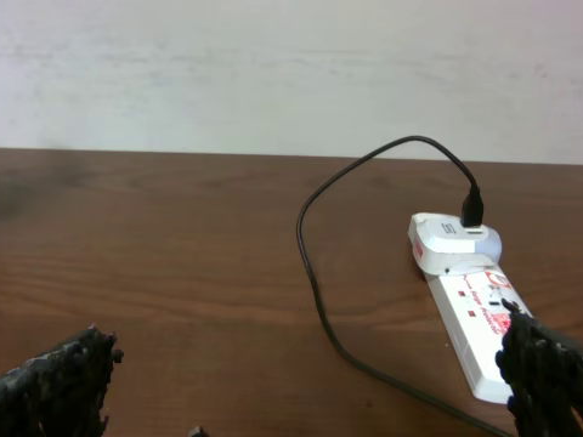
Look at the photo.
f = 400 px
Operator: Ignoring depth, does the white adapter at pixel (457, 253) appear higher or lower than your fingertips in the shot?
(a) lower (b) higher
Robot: b
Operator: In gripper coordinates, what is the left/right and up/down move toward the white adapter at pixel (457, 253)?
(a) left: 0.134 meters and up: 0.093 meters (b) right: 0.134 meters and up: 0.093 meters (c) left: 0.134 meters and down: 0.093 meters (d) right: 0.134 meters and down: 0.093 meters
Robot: d
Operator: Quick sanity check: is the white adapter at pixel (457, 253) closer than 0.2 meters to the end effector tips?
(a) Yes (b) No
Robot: b
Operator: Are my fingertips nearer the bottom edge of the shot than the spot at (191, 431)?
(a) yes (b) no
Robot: b
